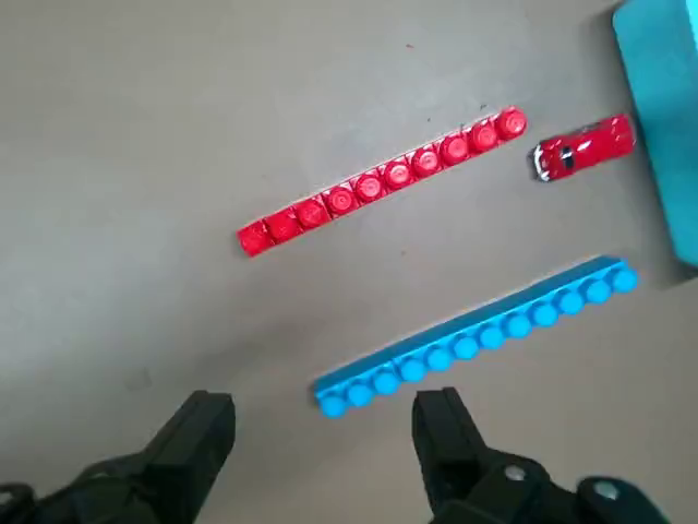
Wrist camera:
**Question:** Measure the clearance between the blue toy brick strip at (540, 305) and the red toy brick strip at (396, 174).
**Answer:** 163 mm

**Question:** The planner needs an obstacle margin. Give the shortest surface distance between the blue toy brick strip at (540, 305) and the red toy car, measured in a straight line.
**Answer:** 104 mm

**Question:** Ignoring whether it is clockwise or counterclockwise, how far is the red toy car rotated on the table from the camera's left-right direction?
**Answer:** 22 degrees

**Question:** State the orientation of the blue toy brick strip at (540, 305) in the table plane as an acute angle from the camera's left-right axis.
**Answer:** 23 degrees

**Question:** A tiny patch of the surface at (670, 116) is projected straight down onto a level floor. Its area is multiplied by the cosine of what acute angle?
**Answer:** 85 degrees

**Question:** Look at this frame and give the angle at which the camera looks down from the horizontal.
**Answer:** 79 degrees

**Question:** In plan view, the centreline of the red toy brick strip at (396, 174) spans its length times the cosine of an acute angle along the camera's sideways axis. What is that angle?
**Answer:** 24 degrees

